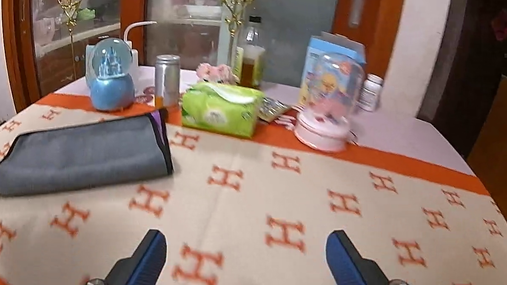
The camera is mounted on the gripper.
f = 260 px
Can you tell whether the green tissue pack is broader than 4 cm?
yes
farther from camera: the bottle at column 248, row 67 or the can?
the bottle
